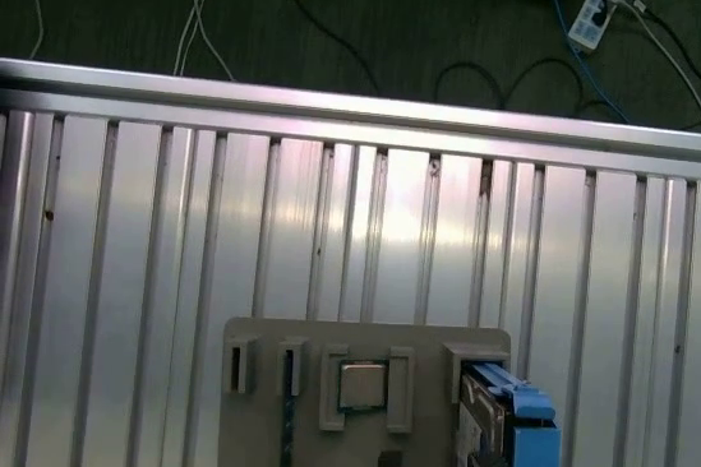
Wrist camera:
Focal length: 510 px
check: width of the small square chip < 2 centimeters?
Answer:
No.
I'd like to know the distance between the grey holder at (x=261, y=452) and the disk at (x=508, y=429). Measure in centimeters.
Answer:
21.2
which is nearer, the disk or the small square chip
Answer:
disk
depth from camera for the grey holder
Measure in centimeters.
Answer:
36.0
